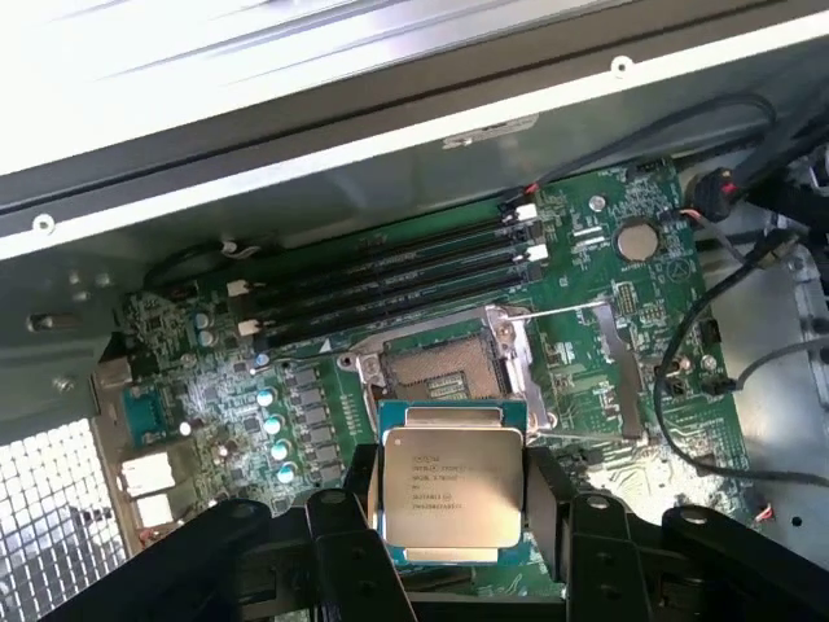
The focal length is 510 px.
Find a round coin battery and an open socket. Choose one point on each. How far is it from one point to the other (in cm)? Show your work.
Round coin battery: at (634, 241), depth ≈ 26.2 cm
Open socket: at (448, 367), depth ≈ 26.4 cm
Gap across the image ≈ 11.5 cm
Depth gap = 26.4 - 26.2 = 0.2 cm
Straight-line distance = √(gap across the image² + depth gap²) = √(11.5² + 0.2²) = 11.5 cm
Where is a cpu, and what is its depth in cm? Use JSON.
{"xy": [451, 486], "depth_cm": 13.6}
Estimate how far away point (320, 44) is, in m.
0.292
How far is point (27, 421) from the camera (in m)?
0.198
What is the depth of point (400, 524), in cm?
13.6
